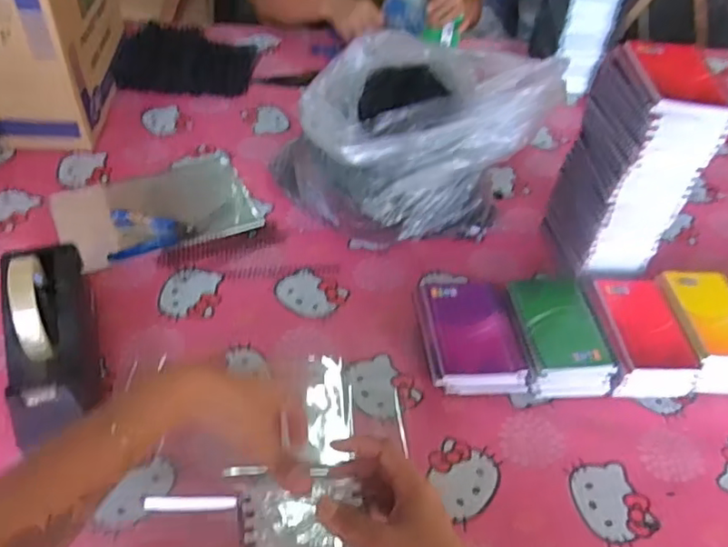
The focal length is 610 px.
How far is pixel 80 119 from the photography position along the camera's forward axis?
0.902 metres

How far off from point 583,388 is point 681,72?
363 mm

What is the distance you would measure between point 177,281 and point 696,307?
2.083 ft

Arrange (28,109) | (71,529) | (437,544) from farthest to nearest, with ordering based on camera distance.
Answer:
(28,109) > (437,544) > (71,529)

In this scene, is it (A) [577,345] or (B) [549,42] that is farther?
(B) [549,42]

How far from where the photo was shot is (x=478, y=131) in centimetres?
75.5

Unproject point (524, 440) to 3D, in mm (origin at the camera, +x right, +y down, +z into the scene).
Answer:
(171, 178, 653)

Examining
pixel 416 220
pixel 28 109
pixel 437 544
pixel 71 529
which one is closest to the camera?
pixel 71 529

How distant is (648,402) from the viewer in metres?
0.703

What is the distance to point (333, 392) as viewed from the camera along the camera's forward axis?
2.238 feet

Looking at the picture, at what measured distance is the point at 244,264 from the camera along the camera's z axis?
79.9cm

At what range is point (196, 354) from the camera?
691 millimetres

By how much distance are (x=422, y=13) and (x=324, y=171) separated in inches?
21.11

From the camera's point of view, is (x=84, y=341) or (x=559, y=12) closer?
(x=84, y=341)

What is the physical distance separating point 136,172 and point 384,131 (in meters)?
0.418

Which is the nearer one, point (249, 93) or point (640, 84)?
point (640, 84)

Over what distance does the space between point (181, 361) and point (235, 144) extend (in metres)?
0.443

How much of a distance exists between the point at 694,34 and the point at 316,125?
7.524 ft

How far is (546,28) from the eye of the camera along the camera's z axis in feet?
3.921

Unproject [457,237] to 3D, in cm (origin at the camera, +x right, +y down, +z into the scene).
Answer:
(13.1, -5.0, 86.2)

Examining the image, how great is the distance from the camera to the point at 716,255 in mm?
868

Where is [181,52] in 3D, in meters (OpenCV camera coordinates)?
(-0.335, -0.405, 1.122)

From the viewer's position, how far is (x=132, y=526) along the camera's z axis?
0.559 meters
